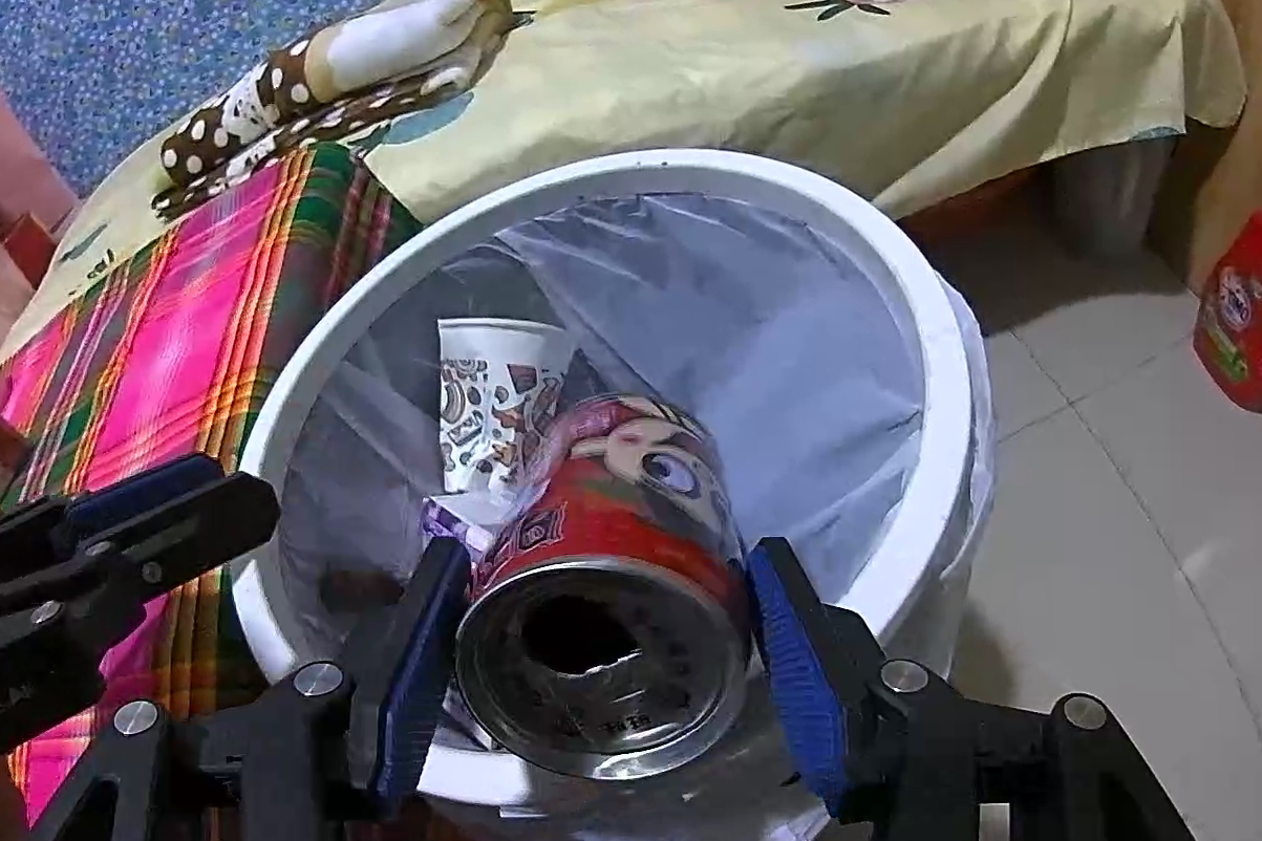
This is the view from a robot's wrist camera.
Prompt: which way does the paper cup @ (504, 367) need to move to get to the white trash bin @ (736, 286)? left or right?
Response: Right.

Prompt: Is the 8.3 cm opening of the gripper too small for the paper cup? Return a boolean.
Response: False

